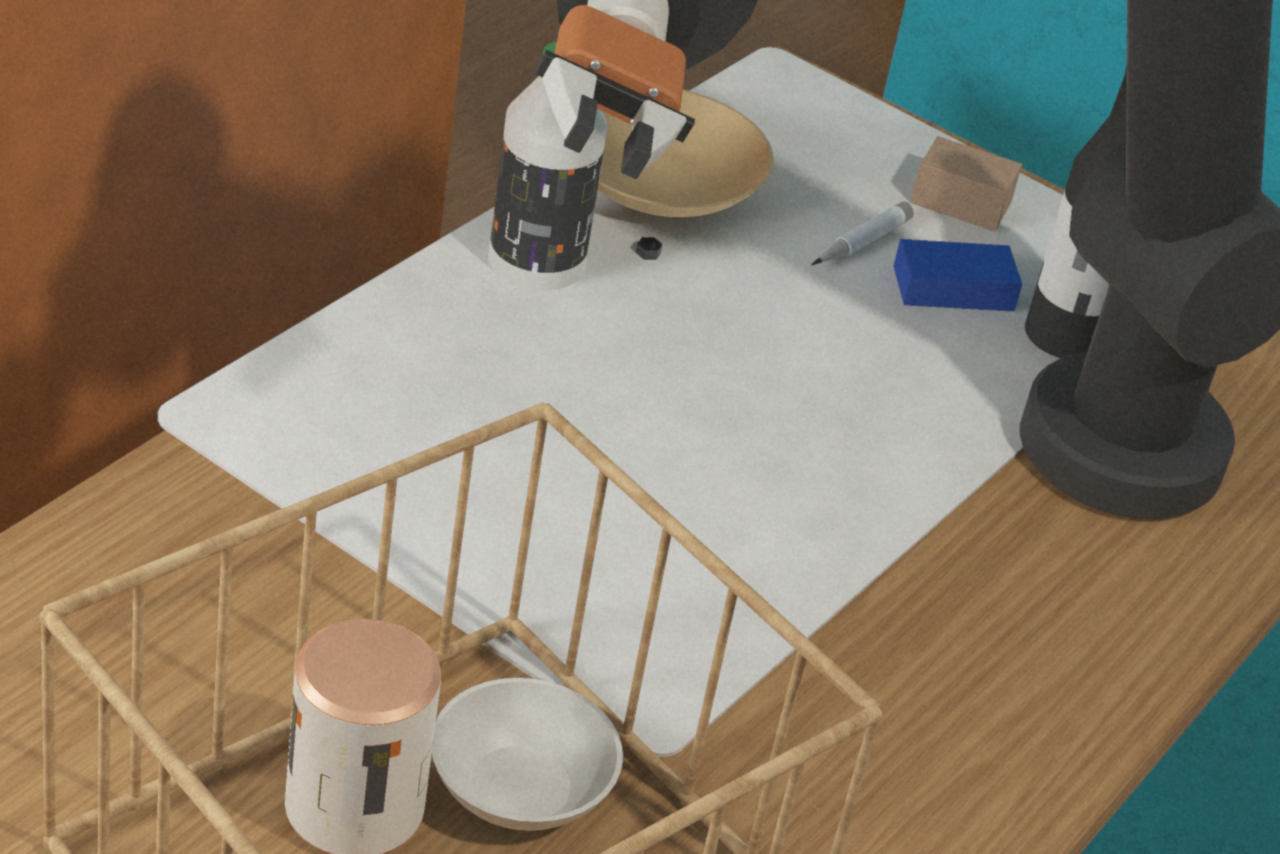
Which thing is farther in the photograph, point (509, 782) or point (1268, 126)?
point (1268, 126)

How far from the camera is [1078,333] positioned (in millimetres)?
1745

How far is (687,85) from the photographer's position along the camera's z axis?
11.920 ft

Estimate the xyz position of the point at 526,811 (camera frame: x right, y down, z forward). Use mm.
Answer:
(-61, 207, 1372)

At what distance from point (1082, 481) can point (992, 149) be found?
0.681m

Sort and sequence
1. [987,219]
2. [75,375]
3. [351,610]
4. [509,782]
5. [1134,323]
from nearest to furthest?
[509,782]
[351,610]
[1134,323]
[987,219]
[75,375]

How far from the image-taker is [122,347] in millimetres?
2067

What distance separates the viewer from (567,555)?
1.537 m

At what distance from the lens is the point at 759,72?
1.993 m

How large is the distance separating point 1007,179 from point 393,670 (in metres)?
0.756

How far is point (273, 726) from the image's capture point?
1.386m

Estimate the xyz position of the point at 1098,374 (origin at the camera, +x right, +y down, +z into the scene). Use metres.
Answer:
(0.293, -0.034, 1.626)

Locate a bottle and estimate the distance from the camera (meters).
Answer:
[543,195], 1.686 meters

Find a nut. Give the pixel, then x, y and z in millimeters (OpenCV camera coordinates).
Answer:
(649, 248), at (7, -125, 1777)

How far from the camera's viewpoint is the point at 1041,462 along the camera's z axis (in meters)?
1.651

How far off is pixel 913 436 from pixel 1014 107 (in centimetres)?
63.0

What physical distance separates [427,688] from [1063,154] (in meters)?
1.100

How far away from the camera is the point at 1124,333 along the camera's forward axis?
1.594 metres

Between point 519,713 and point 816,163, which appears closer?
point 519,713
